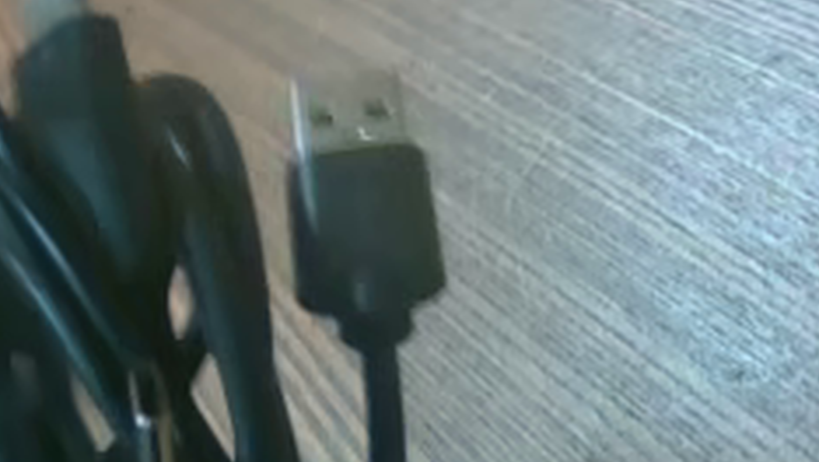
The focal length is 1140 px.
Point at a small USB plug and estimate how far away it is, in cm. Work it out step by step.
Position in the image: (362, 194)
Opposite edges: (293, 216), (433, 204)
Size in pixels = sqrt((433 - 293)**2 + (216 - 204)**2) = 141 px
Real size ~ 1.4 cm
Depth = focal length * real size / size in pixels = 1140 * 1.4 / 141 = 11.3 cm
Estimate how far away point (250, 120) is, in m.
0.290
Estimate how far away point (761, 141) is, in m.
0.190
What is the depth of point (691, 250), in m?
0.193
